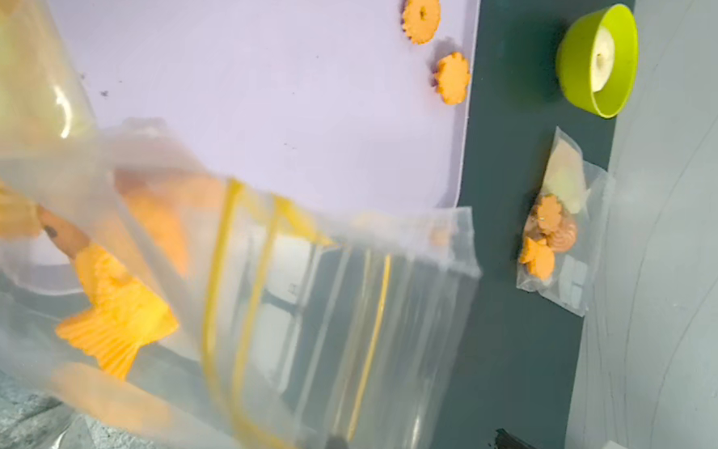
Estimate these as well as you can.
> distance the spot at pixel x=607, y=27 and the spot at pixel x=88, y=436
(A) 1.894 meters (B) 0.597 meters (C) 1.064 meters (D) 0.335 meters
(B) 0.597 meters
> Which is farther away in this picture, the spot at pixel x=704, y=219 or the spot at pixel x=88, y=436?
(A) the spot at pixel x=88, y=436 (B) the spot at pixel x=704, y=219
(B) the spot at pixel x=704, y=219
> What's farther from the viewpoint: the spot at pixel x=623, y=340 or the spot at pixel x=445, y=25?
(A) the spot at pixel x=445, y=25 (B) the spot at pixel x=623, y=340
(B) the spot at pixel x=623, y=340
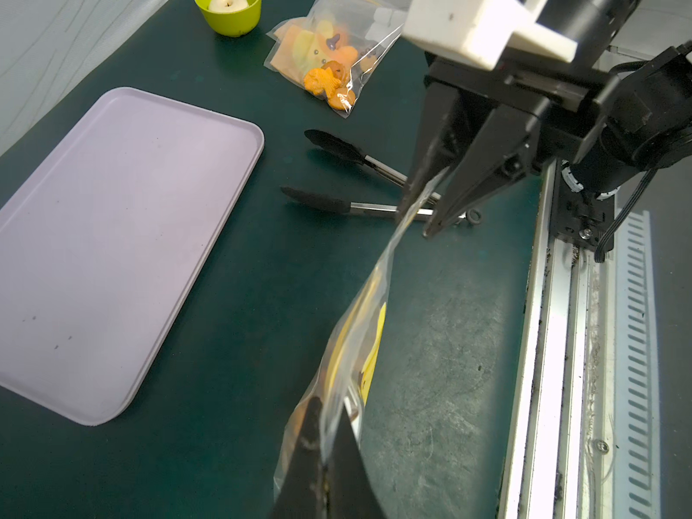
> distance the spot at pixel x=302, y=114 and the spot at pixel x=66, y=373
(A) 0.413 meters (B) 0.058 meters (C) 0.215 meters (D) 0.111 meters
(A) 0.413 meters
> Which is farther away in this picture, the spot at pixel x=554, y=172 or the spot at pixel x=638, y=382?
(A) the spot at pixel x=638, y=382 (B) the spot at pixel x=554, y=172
(B) the spot at pixel x=554, y=172
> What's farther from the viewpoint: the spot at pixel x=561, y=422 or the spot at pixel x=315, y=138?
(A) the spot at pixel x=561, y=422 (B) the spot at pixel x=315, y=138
(B) the spot at pixel x=315, y=138
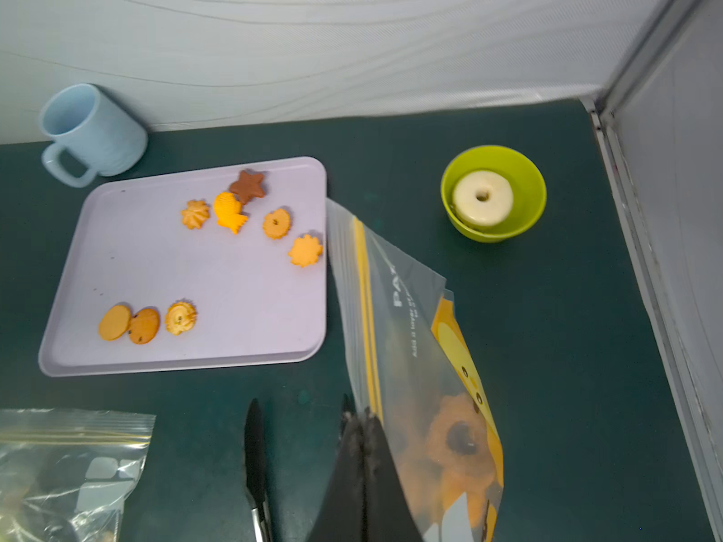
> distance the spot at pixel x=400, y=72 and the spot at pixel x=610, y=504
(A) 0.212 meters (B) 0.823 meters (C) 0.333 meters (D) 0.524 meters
(D) 0.524 meters
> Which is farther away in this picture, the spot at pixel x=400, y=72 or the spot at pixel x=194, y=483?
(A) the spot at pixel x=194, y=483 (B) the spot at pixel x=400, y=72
(B) the spot at pixel x=400, y=72
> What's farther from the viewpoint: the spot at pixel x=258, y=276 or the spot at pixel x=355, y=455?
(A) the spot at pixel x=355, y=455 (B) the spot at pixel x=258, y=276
(B) the spot at pixel x=258, y=276
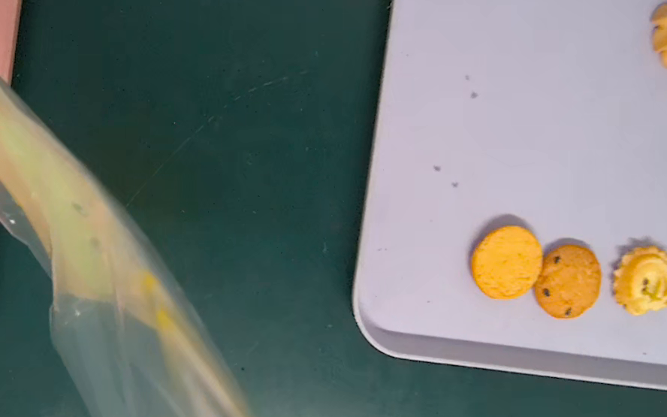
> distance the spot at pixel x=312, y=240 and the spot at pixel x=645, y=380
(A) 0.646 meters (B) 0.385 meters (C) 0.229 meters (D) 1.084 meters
(C) 0.229 meters
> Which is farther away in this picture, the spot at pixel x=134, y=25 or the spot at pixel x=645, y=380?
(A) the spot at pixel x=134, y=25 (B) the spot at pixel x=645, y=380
(B) the spot at pixel x=645, y=380
